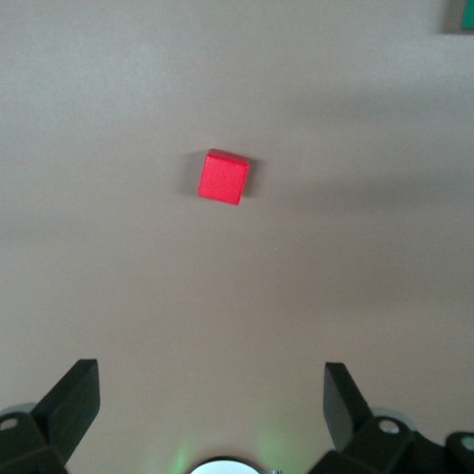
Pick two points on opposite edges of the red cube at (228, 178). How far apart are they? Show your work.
Actual size ≈ 5.3 cm
Edge pixels: (201, 171), (246, 183)
Size in the image = √((246 - 201)² + (183 - 171)²) = 47 px
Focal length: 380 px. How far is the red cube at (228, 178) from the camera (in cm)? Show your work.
Distance from the camera = focal length × actual size / size in the image = 380 × 5.3 / 47 = 42.9 cm
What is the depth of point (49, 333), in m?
0.578
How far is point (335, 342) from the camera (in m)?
0.575
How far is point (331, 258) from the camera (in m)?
0.523
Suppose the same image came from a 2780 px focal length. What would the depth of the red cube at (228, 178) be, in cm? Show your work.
Distance from the camera = focal length × actual size / size in the image = 2780 × 5.3 / 47 = 313.5 cm
